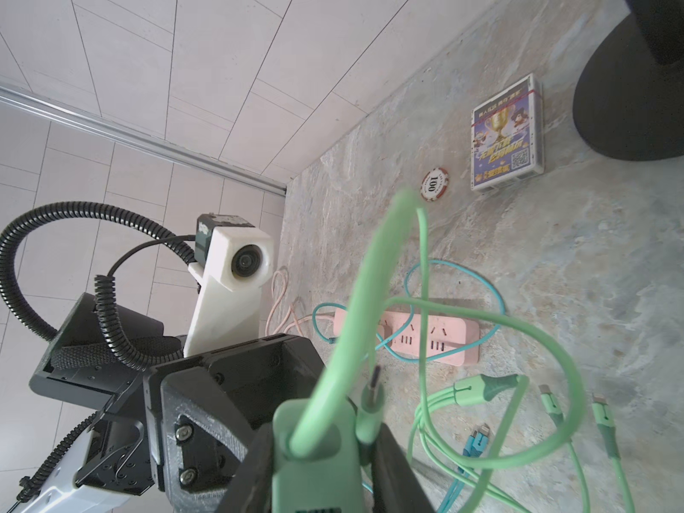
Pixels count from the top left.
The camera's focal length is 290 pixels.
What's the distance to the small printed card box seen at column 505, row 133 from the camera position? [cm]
About 30.3 cm from the camera.
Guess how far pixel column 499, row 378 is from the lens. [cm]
The depth is 27.1 cm.
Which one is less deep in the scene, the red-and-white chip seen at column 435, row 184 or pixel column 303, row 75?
That would be the red-and-white chip seen at column 435, row 184.
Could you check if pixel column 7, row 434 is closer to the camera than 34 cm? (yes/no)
No
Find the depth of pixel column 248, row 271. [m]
Approximately 0.194 m.
